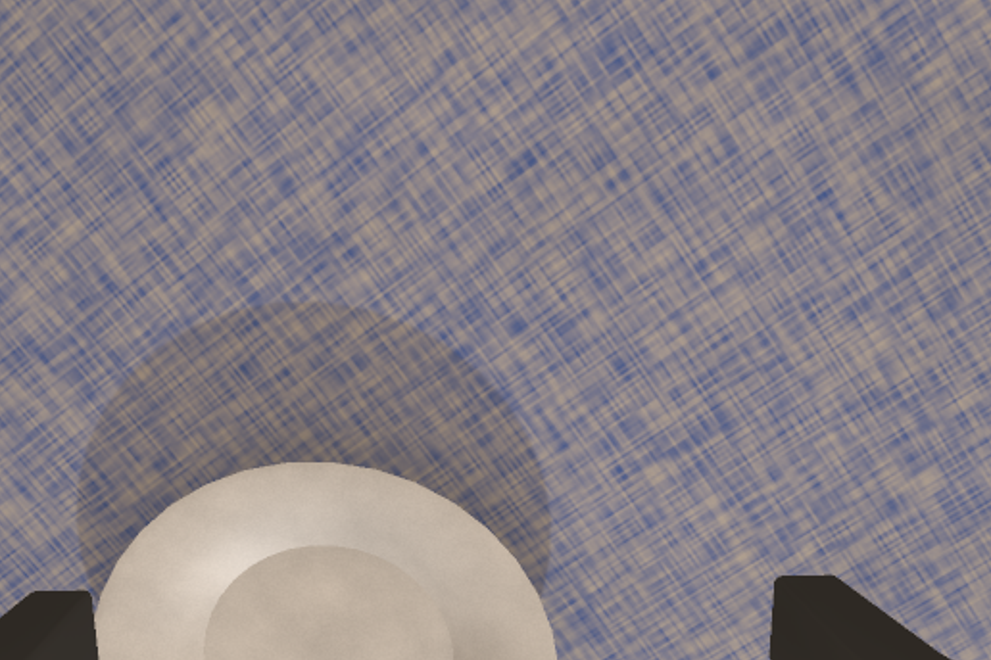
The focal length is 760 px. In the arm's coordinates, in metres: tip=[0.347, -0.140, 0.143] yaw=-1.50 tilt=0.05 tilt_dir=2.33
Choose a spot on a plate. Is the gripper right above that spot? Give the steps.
Plate: pixel (323, 655)
Spot straight below the gripper: (442, 395)
Gap right in the picture ≈ -0.041 m
Gap up in the picture ≈ -0.089 m
Picture right, in the arm's axes = (cos(yaw), sin(yaw)) = (cos(-1.50), sin(-1.50)) = (0.071, -0.997)
Picture up, in the arm's axes = (-sin(yaw), cos(yaw)) = (0.997, 0.071)
Move = gap right × picture right + gap up × picture up = -0.041 × (0.071, -0.997) + (-0.089) × (0.997, 0.071) = (-0.092, 0.035) m
New position = tip + move = (0.347, -0.140) + (-0.092, 0.035) = (0.255, -0.105) m
Distance to move = √((-0.092)² + 0.035²) = 0.098 m
Lined up (within 0.02 m)? 0.098 ≥ 0.02, so no
